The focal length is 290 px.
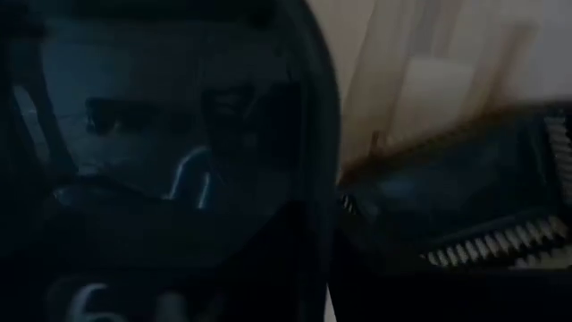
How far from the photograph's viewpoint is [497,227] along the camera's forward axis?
191mm

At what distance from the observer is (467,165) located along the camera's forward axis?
0.179 meters

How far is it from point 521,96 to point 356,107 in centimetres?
9.4

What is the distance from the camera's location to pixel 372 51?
0.160 meters

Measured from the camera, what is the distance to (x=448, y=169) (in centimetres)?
18.0

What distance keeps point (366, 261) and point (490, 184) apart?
16.3 cm

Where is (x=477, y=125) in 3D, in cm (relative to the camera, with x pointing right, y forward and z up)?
(11.3, 17.2, 2.3)

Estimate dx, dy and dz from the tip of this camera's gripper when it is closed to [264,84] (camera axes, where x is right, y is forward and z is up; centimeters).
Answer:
(-2.4, 5.3, 6.3)

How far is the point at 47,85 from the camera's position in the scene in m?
0.160

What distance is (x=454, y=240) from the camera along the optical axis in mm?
194

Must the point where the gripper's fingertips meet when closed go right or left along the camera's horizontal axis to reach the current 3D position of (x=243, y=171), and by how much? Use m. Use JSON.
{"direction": "left", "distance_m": 0.037}

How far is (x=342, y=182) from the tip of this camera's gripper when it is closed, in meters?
0.080

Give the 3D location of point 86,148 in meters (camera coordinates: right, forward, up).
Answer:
(-0.120, 0.171, 0.009)

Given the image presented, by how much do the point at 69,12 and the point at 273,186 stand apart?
144mm

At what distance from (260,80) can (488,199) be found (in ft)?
0.532

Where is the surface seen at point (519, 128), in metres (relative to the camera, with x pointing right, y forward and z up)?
(0.137, 0.170, 0.021)

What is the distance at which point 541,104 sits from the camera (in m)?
0.166

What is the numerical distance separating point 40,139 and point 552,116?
300mm

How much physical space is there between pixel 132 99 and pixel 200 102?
1.50 inches

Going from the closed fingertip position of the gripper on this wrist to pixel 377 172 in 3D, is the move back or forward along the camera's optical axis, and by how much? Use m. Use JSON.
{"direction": "forward", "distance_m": 0.070}

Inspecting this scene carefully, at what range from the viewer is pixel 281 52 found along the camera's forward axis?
15.8 centimetres

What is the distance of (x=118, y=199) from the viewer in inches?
7.15
